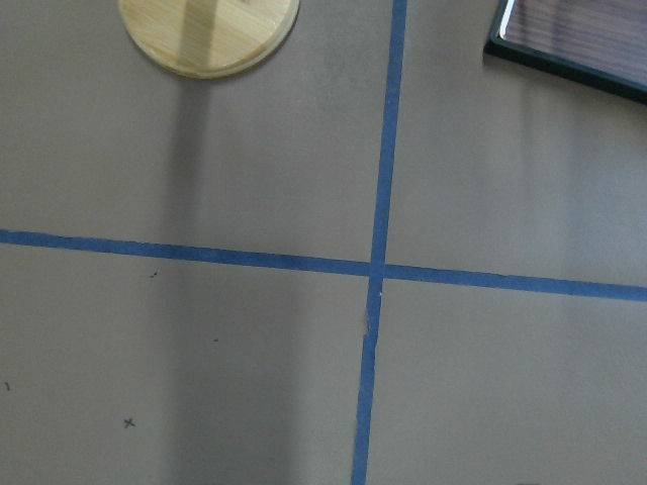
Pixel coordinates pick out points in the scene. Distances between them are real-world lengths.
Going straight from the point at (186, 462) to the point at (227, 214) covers 17.9 cm.
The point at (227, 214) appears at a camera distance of 34.0 cm.
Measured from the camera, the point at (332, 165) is 33.9 cm away.
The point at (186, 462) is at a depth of 33.2 cm.
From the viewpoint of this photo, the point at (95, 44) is 34.8 cm away.
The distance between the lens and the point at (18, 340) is 33.9 cm.
